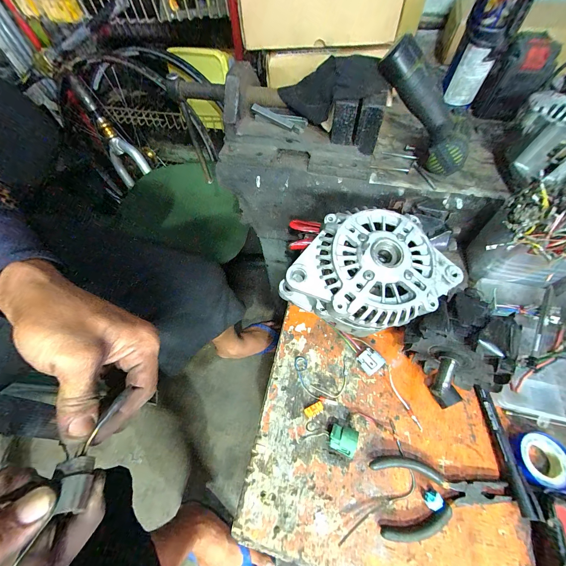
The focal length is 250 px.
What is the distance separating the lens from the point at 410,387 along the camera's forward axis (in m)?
0.318

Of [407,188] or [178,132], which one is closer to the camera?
[407,188]

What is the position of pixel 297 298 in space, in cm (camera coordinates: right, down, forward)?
(2.0, 2.0, 33.3)

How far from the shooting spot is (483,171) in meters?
0.406

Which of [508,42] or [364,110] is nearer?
[364,110]

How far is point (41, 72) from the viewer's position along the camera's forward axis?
0.690 metres

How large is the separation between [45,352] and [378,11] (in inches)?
25.63

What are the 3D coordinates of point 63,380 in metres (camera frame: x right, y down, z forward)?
(-0.152, 0.068, 0.176)

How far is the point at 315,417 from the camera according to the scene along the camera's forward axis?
30.3cm

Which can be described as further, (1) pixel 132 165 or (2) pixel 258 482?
(1) pixel 132 165

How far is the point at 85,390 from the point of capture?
182mm

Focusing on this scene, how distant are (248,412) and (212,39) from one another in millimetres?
1017

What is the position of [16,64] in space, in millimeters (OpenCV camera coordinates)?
(-811, -664, 771)

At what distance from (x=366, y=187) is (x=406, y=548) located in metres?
0.445

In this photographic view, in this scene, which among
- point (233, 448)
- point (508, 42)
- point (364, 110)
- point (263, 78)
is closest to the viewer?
point (364, 110)

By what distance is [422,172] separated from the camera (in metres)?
0.399

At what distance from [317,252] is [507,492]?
0.312 metres

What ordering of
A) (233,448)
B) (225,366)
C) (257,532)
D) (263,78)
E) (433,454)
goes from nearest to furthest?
1. (257,532)
2. (433,454)
3. (263,78)
4. (233,448)
5. (225,366)

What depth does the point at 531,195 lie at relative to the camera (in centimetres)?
31.3

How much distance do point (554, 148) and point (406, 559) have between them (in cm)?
53.0

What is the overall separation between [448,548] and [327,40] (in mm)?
709

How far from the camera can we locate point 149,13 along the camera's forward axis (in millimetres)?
631

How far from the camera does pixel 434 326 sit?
0.890 feet
